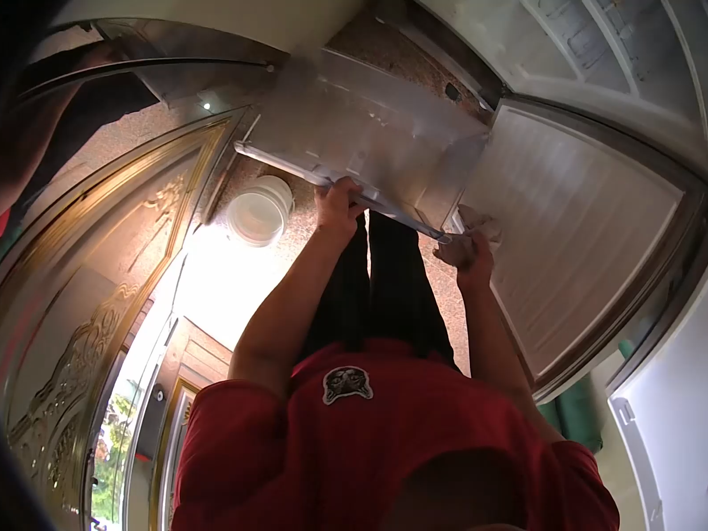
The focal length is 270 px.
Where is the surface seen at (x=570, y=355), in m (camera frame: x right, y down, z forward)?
(0.348, 0.149, 0.325)

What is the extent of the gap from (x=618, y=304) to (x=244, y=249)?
1346 mm

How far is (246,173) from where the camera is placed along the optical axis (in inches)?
38.25

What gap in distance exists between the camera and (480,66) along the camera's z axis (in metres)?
0.700

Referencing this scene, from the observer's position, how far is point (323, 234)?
0.372 meters

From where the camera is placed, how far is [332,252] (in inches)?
14.87

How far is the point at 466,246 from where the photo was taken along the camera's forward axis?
48.3 centimetres

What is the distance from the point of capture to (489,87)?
68.8 cm

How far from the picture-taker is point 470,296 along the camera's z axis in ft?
1.530

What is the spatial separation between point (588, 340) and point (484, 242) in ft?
0.881

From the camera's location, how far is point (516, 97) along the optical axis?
624mm

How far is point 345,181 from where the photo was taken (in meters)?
0.401

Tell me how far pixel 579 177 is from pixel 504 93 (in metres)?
0.510

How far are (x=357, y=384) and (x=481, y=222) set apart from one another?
44.6 centimetres

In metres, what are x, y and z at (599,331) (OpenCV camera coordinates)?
(0.369, 0.102, 0.280)

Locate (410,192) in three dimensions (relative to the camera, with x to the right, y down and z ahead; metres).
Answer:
(0.138, -0.181, 0.650)
